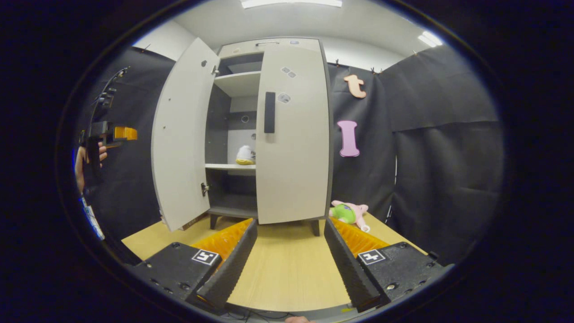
The camera sees the spot at pixel (304, 76) at a depth of 17.7 inches.
The camera is separated from the spot at pixel (173, 117) by 12.2 inches.
A straight line from the spot at pixel (255, 257) to the spot at pixel (285, 205) would be 9.7 inches long.
Looking through the camera, the spot at pixel (285, 205) is about 19.2 inches away.
The depth of the spot at pixel (232, 104) is 30.0 inches.
